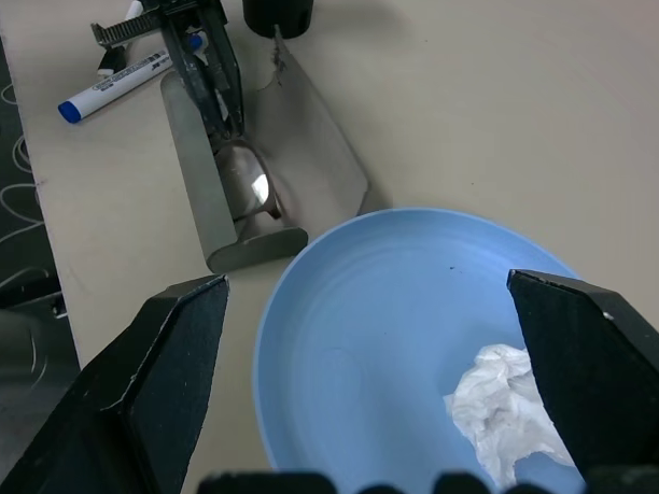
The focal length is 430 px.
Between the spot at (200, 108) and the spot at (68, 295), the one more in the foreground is the spot at (68, 295).
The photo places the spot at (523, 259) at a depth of 0.25 meters.
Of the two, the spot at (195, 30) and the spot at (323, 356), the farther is the spot at (195, 30).
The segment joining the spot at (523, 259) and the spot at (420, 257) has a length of 0.06 meters.
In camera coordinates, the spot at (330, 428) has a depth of 0.19 meters.
